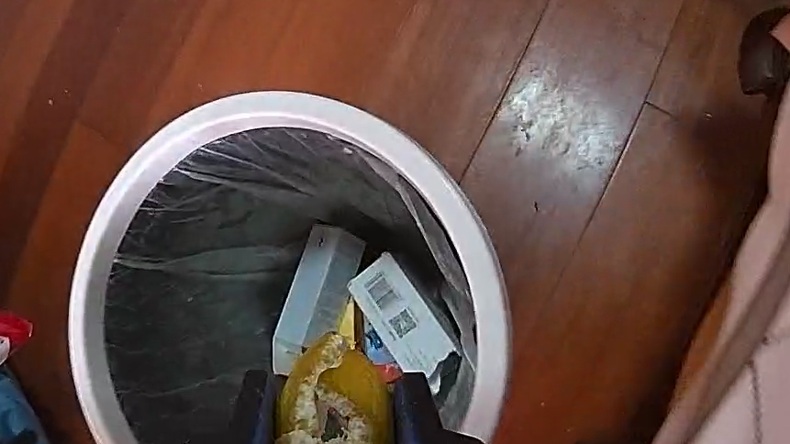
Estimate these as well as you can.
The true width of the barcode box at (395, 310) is 47mm.
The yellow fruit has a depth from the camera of 110mm.
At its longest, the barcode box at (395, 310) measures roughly 96mm.
